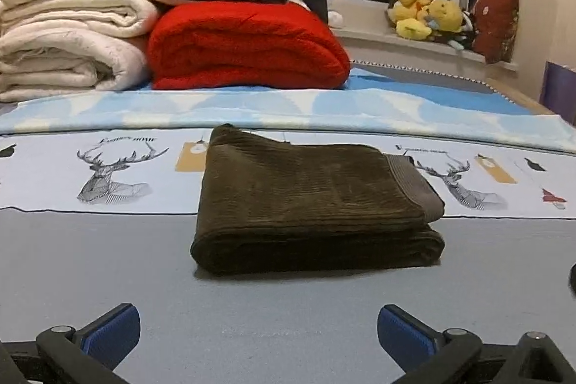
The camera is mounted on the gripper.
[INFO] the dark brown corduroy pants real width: 290 mm
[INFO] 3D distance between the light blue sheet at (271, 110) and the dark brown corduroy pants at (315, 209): 500 mm
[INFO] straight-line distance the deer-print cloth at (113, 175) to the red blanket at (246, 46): 544 mm
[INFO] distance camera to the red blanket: 907 mm
